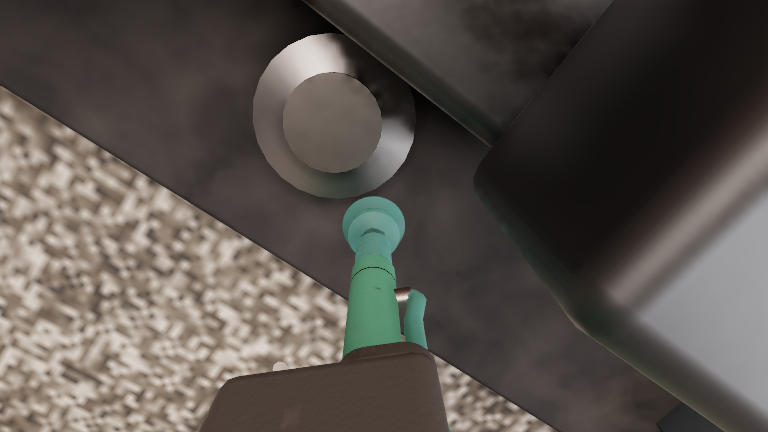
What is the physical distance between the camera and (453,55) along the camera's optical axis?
170 mm

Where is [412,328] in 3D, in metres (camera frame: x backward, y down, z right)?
(-0.136, 0.035, 0.009)

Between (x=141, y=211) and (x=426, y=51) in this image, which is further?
(x=141, y=211)

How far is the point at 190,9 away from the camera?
0.754 ft

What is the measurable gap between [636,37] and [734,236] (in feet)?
0.248

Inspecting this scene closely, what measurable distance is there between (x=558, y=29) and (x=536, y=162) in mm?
65

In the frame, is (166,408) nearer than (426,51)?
No

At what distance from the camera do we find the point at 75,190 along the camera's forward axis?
275 mm

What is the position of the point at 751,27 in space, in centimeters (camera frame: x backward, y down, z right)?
(-9.0, -3.9, 7.6)

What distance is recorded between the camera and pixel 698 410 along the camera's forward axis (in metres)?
0.102

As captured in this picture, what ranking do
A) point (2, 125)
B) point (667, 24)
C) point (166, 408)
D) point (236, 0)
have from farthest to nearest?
point (166, 408) > point (2, 125) > point (236, 0) > point (667, 24)

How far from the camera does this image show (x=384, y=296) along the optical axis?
148mm

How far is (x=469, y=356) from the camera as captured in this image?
30.8 centimetres

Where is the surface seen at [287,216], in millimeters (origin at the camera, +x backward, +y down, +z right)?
(-270, 0, -59)

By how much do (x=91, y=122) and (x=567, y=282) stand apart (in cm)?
26.4

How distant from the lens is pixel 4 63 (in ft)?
0.776

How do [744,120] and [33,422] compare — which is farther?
[33,422]

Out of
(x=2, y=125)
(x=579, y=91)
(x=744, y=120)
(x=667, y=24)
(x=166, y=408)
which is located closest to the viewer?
(x=744, y=120)

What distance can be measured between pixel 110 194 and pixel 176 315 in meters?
0.092

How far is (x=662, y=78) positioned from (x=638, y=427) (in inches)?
12.73

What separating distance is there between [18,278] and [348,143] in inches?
9.71

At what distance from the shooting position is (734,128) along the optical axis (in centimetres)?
8.1

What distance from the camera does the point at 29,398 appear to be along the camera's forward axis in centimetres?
32.7
